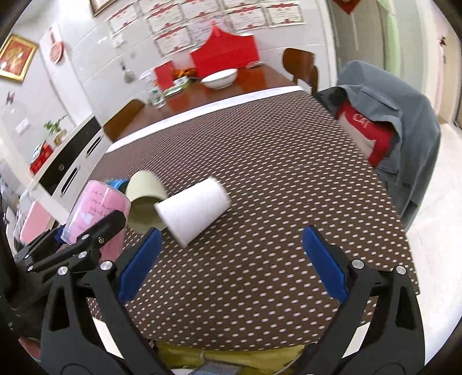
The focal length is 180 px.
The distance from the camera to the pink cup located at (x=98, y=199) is 12.6 centimetres.
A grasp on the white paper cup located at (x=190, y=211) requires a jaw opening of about 5.8 centimetres.
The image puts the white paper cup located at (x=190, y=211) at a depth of 21.6 centimetres.
